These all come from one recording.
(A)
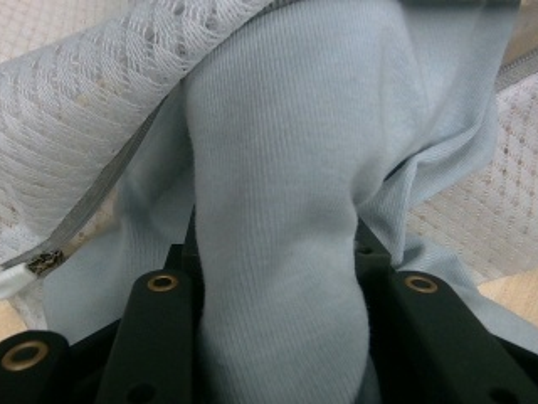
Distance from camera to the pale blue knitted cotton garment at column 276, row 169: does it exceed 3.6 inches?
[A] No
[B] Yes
[A] No

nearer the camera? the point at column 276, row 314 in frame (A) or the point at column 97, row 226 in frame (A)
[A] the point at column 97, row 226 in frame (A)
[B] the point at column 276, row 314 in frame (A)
[B] the point at column 276, row 314 in frame (A)

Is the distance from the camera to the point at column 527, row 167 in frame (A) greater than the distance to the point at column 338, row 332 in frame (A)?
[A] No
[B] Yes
[B] Yes

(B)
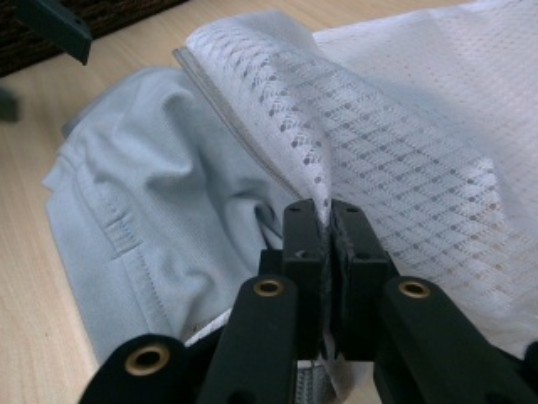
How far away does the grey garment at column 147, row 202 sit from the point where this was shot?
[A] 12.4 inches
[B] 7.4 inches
[B] 7.4 inches

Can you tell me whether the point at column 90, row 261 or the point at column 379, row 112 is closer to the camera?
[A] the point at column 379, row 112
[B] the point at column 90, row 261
[A] the point at column 379, row 112

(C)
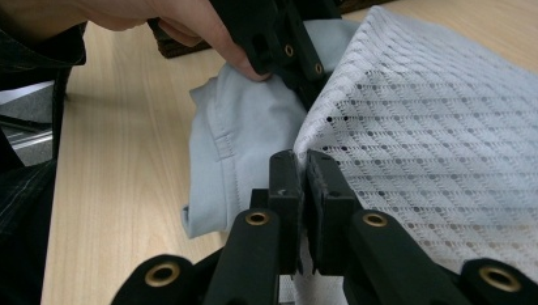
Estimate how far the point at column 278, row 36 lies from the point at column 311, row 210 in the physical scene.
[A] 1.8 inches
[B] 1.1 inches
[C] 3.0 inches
[C] 3.0 inches

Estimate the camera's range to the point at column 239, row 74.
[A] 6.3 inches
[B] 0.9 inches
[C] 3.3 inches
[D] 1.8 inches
[A] 6.3 inches

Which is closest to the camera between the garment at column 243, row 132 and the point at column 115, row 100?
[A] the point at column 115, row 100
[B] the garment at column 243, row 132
[B] the garment at column 243, row 132

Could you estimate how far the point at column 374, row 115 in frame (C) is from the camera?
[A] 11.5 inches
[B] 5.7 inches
[B] 5.7 inches

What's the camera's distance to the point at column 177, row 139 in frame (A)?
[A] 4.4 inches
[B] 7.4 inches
[A] 4.4 inches

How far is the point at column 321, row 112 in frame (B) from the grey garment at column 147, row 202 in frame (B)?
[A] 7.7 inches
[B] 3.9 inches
[B] 3.9 inches

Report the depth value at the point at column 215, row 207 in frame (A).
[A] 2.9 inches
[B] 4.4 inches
[A] 2.9 inches

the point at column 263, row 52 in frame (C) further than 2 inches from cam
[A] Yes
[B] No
[A] Yes

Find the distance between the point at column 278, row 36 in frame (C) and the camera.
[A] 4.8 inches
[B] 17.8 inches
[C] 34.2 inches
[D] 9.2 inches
[A] 4.8 inches

